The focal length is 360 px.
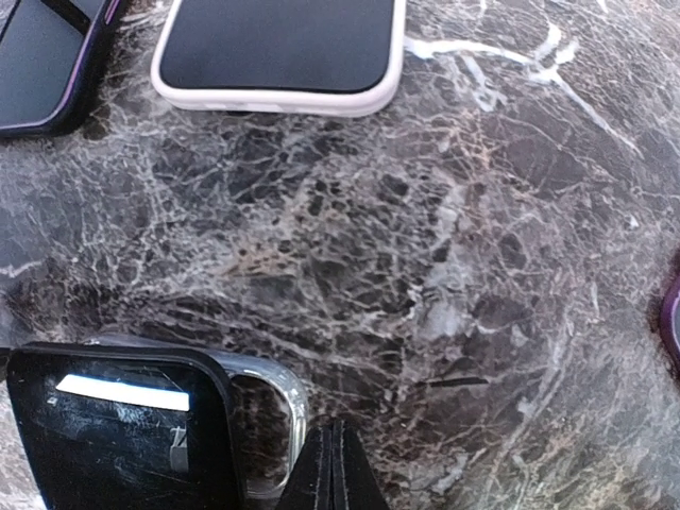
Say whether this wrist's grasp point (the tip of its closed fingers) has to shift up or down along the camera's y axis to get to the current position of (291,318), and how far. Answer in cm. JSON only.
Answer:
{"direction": "up", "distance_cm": 3.5}

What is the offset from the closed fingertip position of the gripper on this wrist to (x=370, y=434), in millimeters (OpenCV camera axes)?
(11, -1, 2)

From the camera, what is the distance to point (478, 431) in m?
0.094

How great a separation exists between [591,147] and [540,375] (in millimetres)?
76

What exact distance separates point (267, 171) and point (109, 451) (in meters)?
0.088

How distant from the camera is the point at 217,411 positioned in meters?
0.077

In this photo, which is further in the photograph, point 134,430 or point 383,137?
point 383,137

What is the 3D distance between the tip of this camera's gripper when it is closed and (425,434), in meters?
0.027

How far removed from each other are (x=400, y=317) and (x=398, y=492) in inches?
1.86

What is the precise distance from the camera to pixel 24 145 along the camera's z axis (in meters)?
0.106

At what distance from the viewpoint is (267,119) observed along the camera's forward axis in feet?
0.332

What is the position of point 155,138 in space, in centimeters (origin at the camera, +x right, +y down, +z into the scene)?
(-5.5, -3.7, 10.3)

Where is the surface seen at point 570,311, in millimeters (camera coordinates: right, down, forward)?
(73, 17, 94)

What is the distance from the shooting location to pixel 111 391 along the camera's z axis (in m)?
0.073

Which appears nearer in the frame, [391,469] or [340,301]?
[391,469]

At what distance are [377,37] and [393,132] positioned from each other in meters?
0.028

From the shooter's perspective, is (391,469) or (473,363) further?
(473,363)

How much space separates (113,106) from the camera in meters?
0.104

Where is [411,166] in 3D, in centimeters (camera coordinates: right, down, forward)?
(2.3, -2.5, 9.9)

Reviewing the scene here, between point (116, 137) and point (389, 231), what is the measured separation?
0.309ft

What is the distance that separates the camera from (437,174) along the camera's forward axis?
0.098m

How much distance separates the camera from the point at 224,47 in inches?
3.60

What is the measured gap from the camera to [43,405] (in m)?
0.070

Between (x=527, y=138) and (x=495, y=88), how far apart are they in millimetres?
19

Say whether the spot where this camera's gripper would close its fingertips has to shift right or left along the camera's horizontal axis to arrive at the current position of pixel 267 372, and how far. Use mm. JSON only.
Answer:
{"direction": "left", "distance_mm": 18}
